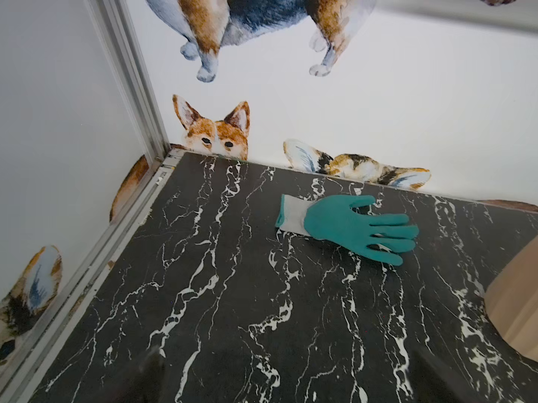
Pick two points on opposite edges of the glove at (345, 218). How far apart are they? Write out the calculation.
True span ≈ 21.7 cm
Edge pixels: (282, 198), (414, 241)
Span in pixels = √((414 - 282)² + (241 - 198)²) = 139 px
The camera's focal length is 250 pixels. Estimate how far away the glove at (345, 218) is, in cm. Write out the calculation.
Distance = focal length × true span / span in pixels = 250 × 21.7 / 139 = 39.0 cm
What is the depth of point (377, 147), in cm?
47.9
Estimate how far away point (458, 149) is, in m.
0.459
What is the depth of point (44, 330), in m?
0.315
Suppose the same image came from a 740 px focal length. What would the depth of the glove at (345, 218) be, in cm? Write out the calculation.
Distance = focal length × true span / span in pixels = 740 × 21.7 / 139 = 115.5 cm
